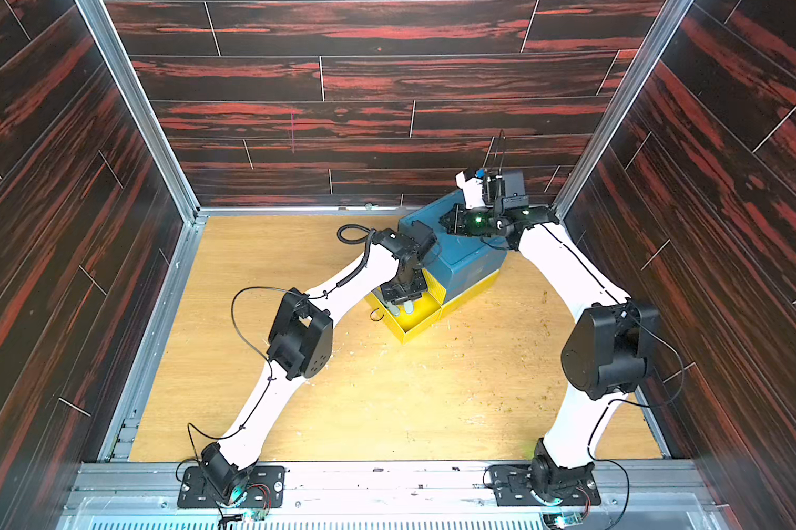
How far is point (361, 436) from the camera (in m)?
0.822
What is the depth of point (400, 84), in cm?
92.1
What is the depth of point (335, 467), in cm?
78.7
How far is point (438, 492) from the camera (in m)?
0.750
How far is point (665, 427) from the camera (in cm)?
85.3
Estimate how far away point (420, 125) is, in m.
1.010
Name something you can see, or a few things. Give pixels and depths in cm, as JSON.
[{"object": "teal yellow drawer cabinet", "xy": [461, 263], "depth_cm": 82.5}, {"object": "yellow bottom drawer", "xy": [427, 310], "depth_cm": 99.4}, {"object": "aluminium front rail", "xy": [318, 495], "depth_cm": 74.6}]
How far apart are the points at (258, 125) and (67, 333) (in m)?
0.630
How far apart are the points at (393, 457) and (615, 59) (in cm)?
102.0
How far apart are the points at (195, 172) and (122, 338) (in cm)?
50.4
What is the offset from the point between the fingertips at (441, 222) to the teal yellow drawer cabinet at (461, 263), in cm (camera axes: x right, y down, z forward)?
2.5, 9.4, -8.7
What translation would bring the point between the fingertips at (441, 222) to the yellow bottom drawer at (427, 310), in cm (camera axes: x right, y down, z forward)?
-1.9, 22.1, 8.3
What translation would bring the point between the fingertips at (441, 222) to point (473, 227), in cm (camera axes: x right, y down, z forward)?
4.0, 1.9, -12.2
